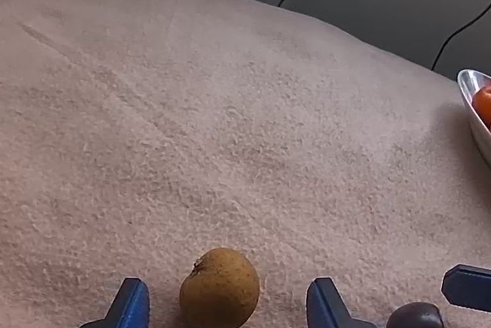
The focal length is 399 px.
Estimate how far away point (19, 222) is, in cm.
13.3
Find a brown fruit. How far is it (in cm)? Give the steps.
Pixel: (219, 299)
Endpoints: (189, 273), (252, 313)
Span in the image = √((252 - 189)² + (313 - 273)²) = 75 px
True span ≈ 2.4 cm
Depth = focal length × true span / span in the image = 399 × 2.4 / 75 = 12.8 cm
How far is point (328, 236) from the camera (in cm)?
17.4
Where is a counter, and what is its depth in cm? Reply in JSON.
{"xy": [106, 143], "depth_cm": 17.3}
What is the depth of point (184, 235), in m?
0.153
